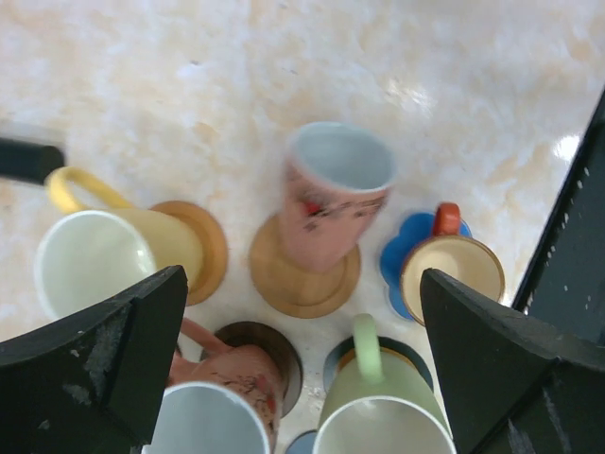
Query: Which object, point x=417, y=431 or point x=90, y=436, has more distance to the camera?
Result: point x=417, y=431
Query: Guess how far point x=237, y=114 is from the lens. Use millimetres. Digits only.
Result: 334
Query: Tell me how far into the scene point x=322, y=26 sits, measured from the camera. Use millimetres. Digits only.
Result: 319
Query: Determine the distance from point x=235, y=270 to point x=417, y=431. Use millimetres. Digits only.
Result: 181
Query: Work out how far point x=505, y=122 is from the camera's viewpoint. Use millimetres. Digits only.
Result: 304
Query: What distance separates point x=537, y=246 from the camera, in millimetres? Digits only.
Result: 306
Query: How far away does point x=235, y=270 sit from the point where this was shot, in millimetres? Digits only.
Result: 343
